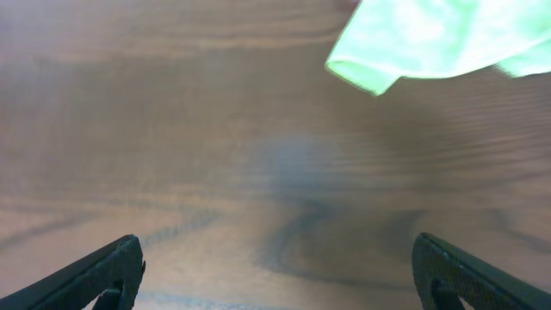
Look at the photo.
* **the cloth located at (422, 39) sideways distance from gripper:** right by 6 in
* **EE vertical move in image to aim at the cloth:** up
